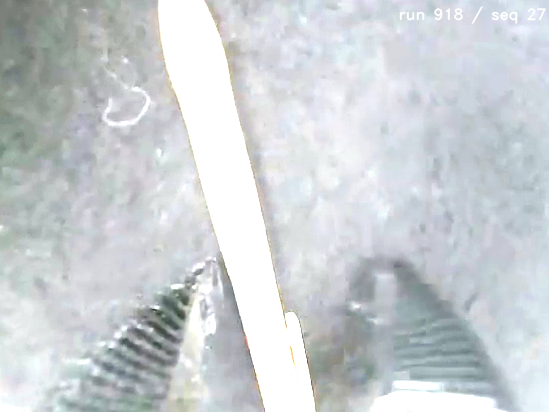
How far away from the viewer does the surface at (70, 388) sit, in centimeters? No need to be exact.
8cm

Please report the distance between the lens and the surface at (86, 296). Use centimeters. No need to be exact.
12cm

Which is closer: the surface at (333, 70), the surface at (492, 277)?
the surface at (333, 70)

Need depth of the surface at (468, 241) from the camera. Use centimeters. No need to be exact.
13cm

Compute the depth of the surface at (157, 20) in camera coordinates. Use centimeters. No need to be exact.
10cm

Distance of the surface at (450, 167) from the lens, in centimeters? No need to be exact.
12cm

